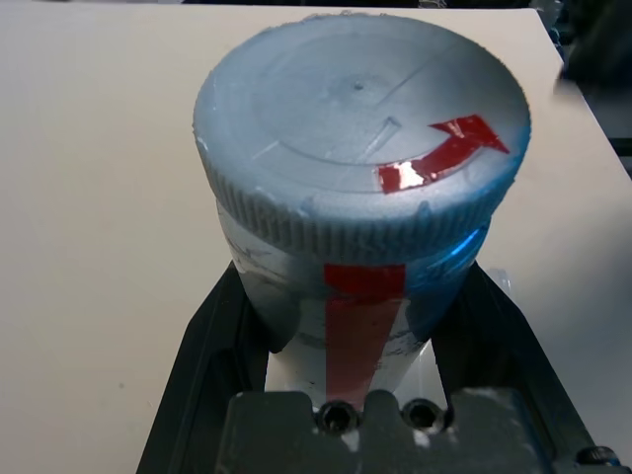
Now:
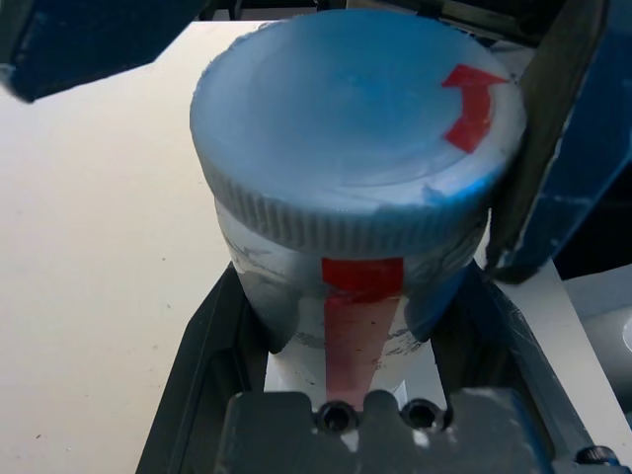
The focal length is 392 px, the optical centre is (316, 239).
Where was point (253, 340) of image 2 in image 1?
on the gripper
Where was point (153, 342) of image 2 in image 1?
hidden
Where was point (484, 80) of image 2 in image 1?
moved
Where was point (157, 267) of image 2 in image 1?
hidden
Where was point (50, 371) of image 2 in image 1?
[134, 329]
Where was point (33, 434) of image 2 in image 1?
[117, 384]
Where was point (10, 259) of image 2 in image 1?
[101, 223]
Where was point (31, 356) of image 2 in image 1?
[117, 313]
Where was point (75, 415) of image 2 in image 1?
[155, 372]
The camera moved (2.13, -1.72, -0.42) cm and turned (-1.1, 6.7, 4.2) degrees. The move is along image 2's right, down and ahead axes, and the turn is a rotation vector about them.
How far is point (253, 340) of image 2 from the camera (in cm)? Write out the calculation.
In image 1: it moves with the camera, so can't triangulate
Estimated depth ≈ 9.2 cm
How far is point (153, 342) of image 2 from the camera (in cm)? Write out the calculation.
In image 1: hidden, so can't triangulate
Estimated depth ≈ 22.7 cm
